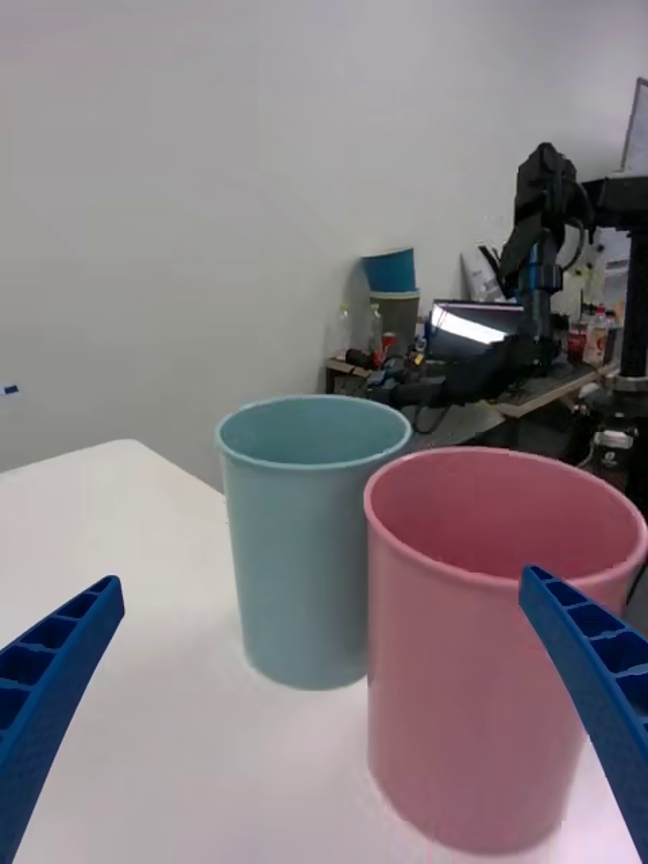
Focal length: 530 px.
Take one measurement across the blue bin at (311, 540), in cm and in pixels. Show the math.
Real size ~ 26.4 cm
Edges: (266, 675), (321, 396)
Size in the image = sqrt((321 - 266)**2 + (675 - 396)**2) = 284 px
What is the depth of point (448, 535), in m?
0.42
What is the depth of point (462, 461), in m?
0.40
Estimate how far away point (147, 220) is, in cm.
142.2
